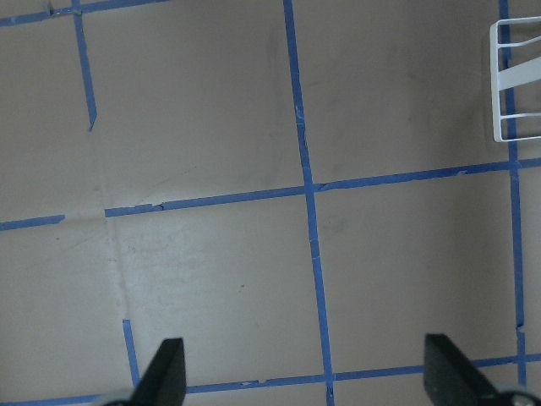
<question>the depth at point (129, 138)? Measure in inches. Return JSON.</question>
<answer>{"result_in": 18.6}</answer>
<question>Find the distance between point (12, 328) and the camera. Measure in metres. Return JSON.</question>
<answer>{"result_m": 0.507}</answer>
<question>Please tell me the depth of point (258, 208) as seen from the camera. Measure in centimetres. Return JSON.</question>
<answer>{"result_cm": 47.5}</answer>
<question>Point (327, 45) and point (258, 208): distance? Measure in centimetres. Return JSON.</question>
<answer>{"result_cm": 20.5}</answer>
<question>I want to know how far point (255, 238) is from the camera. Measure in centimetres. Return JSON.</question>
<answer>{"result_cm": 48.0}</answer>
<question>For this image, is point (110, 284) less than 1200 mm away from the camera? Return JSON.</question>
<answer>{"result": true}</answer>
